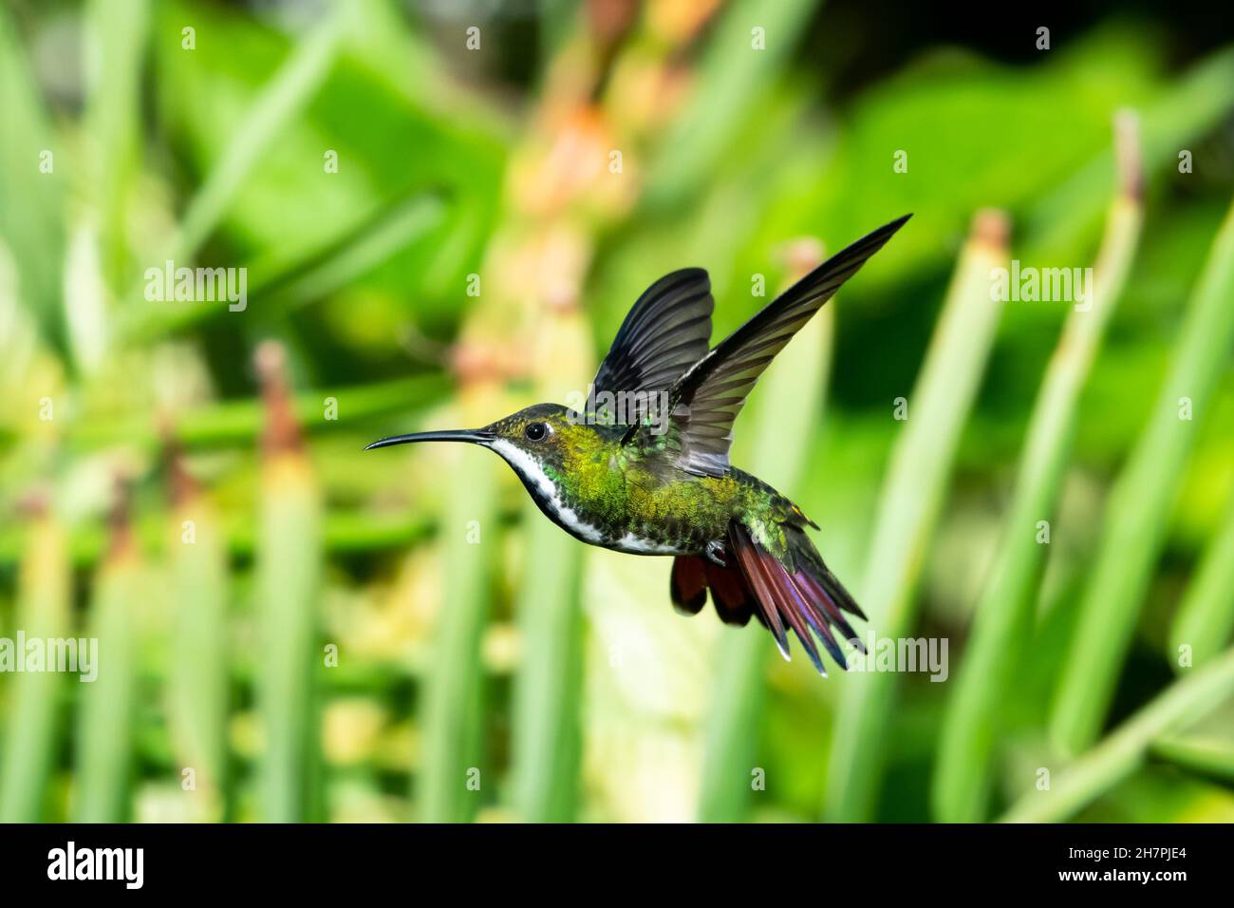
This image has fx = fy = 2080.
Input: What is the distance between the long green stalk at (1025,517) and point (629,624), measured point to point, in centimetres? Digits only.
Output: 21.3
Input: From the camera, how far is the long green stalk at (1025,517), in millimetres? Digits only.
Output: 617
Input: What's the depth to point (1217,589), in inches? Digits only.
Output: 26.1
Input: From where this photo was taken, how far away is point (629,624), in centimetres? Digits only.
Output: 78.9
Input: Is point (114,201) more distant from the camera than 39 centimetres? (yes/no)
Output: yes
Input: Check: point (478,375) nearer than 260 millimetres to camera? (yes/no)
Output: no
